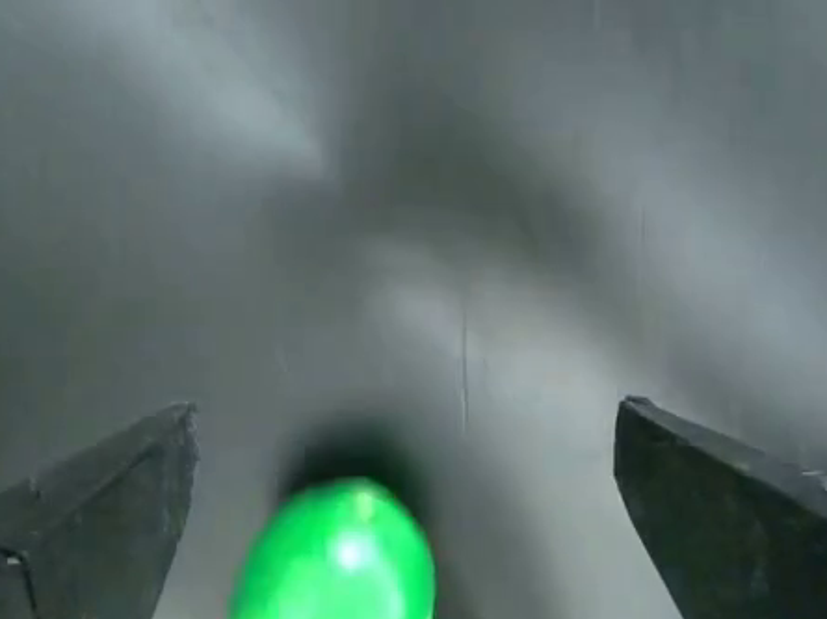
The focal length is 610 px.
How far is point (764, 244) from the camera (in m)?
0.186
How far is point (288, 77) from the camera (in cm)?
19.2
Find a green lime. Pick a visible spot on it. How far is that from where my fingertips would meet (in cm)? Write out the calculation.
Where the fingertips would meet: at (419, 432), depth ≈ 10.9 cm
Green lime: at (333, 571), depth ≈ 18.6 cm
Ahead = object depth − fingertip depth = 18.6 − 10.9 = 7.7 cm
Right of the fingertips ≈ -1.9 cm
Down from the fingertips ≈ 5.6 cm
Distance = √(ahead² + right² + down²) = √(7.7² + (-1.9)² + 5.6²) = 9.7 cm
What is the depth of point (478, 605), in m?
0.239
